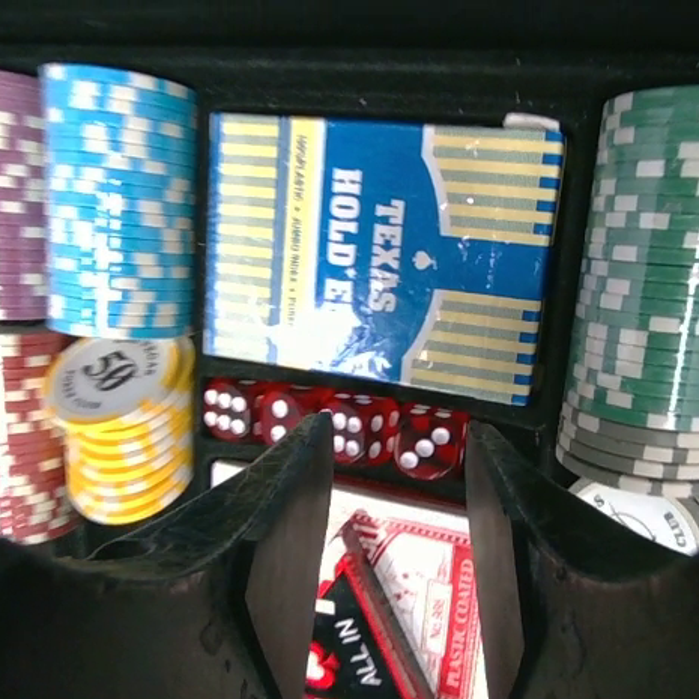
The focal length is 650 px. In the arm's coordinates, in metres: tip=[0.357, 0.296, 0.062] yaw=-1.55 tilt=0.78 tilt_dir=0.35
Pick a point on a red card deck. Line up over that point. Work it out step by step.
Red card deck: at (442, 600)
Going straight down, the gripper lands at: (421, 416)
Offset right in the image ≈ 0.006 m
Offset up in the image ≈ -0.052 m
Image right, in the arm's axes = (cos(yaw), sin(yaw)) = (cos(-1.55), sin(-1.55)) = (0.021, -1.000)
Image up, in the arm's axes = (-sin(yaw), cos(yaw)) = (1.000, 0.021)
Move = offset right × image right + offset up × image up = 0.006 × (0.021, -1.000) + (-0.052) × (1.000, 0.021) = (-0.052, -0.007) m
Target = tip + move = (0.357, 0.296) + (-0.052, -0.007) = (0.305, 0.289) m
Length of the move = √((-0.052)² + (-0.007)²) = 0.052 m
Lined up before moving (within 0.02 m)? 0.052 ≥ 0.02, so no
